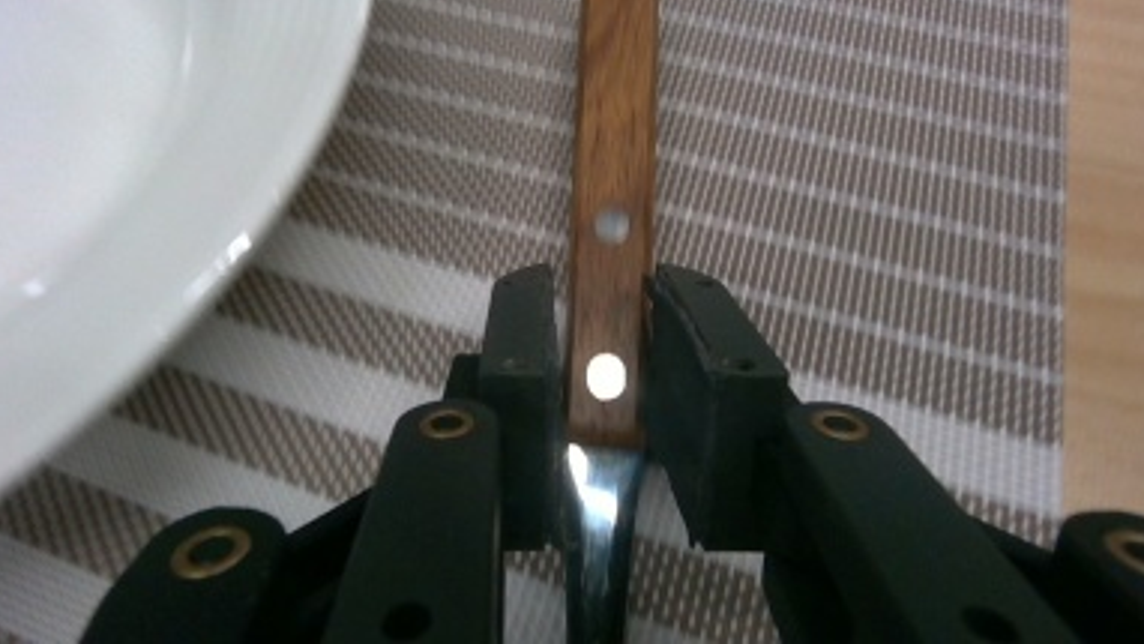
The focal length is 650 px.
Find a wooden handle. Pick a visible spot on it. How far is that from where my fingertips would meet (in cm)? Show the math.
Where the fingertips would meet: pixel (598, 321), depth ~ 11.2 cm
Wooden handle: pixel (612, 220), depth ~ 9.8 cm
Forward = object depth - fingertip depth = 9.8 - 11.2 = -1.4 cm
Right of the fingertips ~ 0.1 cm
Down from the fingertips ~ -1.6 cm
Total distance = sqrt(forward**2 + right**2 + down**2) = sqrt((-1.4)**2 + 0.1**2 + (-1.6)**2) = 2.1 cm
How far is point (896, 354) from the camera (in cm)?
11.3
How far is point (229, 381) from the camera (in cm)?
11.5
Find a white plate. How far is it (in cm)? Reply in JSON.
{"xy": [136, 52], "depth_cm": 14.1}
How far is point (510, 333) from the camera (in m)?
0.081
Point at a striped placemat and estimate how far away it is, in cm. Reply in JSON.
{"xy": [863, 82], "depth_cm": 13.8}
